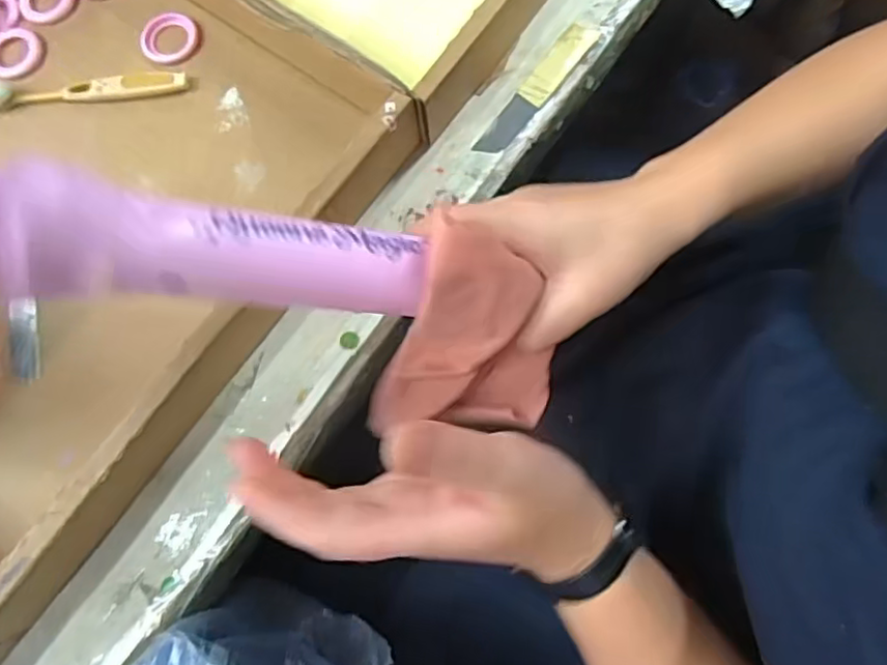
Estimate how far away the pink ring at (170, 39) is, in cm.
44.5
